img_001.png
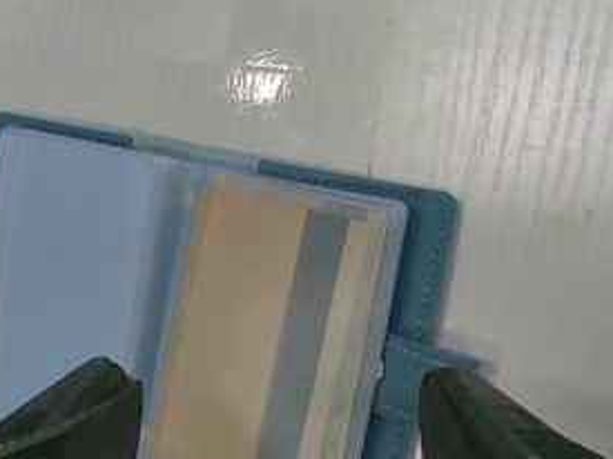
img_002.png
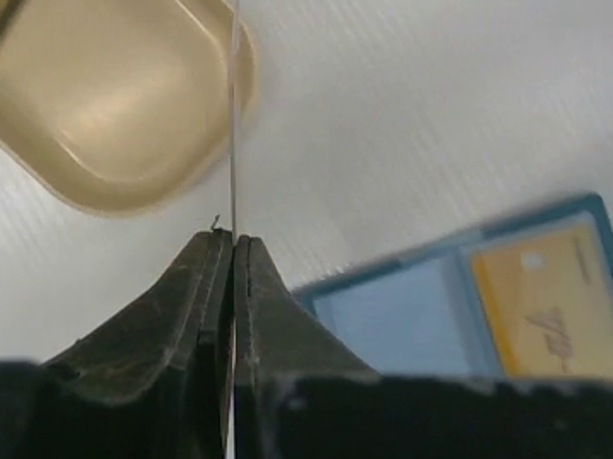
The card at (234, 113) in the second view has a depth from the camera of 30.1 cm.
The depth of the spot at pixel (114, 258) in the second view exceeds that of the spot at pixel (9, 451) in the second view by 27.4 cm.
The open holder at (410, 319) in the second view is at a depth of 32.2 cm.
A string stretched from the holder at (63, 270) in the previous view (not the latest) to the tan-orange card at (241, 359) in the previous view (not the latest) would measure 6.6 cm.
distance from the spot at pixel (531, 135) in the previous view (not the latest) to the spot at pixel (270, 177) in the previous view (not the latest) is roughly 7.2 cm
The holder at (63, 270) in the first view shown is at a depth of 26.9 cm.
